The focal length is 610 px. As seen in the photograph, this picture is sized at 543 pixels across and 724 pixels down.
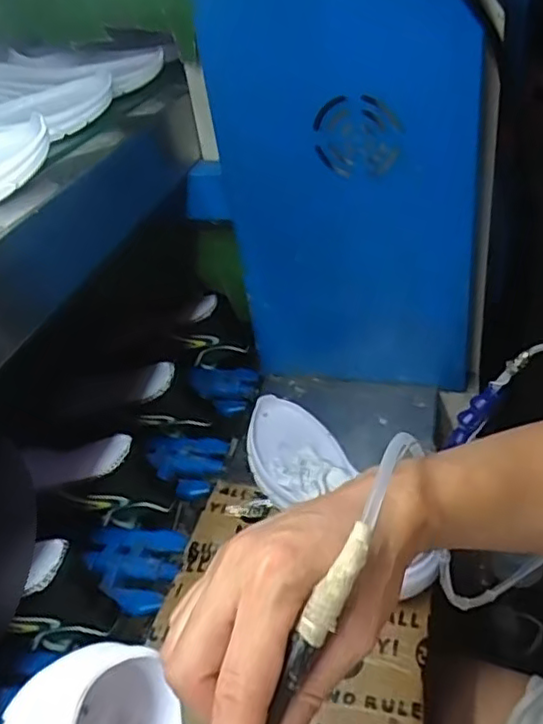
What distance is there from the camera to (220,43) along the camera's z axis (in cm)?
62.0

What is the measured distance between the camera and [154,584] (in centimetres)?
69.5

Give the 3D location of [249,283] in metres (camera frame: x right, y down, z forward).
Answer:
(-0.028, -0.103, 0.794)

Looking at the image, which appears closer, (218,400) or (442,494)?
(442,494)

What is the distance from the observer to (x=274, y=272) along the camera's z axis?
774 mm

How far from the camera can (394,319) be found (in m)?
0.802

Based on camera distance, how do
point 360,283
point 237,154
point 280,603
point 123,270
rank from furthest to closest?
point 123,270, point 360,283, point 237,154, point 280,603

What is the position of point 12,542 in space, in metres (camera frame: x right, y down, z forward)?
(-0.275, 0.190, 0.712)

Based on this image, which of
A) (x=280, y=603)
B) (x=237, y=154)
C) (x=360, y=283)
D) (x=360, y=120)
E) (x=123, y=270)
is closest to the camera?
(x=280, y=603)

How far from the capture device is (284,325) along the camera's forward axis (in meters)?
0.826

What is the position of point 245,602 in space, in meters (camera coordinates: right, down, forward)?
(-0.010, 0.096, 0.262)

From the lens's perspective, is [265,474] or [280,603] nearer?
[280,603]

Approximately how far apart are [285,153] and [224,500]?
393mm

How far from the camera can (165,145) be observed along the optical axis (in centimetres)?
71.0

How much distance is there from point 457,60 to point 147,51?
0.385 m

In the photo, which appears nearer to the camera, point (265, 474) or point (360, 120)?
point (360, 120)

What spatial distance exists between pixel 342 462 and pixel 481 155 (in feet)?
1.300

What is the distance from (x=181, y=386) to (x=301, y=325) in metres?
0.177

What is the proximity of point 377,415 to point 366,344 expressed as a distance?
0.099m

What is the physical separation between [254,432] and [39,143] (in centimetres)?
40.1

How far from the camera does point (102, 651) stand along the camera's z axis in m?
0.313

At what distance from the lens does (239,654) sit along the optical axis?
0.835ft

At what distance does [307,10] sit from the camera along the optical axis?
23.77 inches
